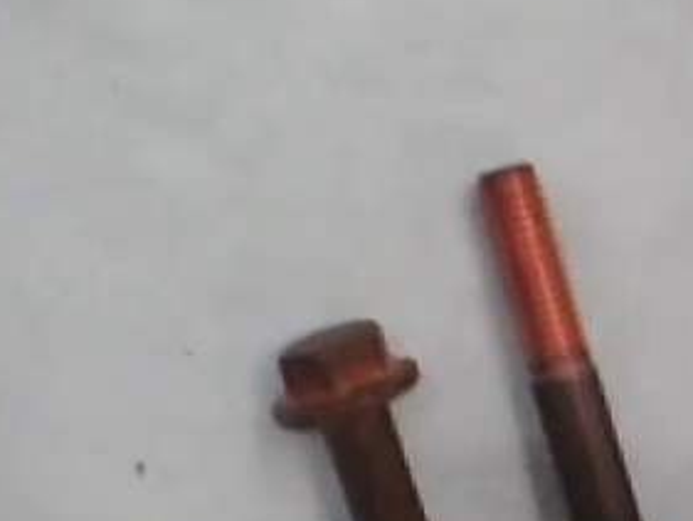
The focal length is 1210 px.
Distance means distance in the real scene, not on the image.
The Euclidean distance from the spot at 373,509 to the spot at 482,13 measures 72 millimetres.
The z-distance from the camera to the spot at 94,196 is 169 millimetres.
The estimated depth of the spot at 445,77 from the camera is 176 millimetres.
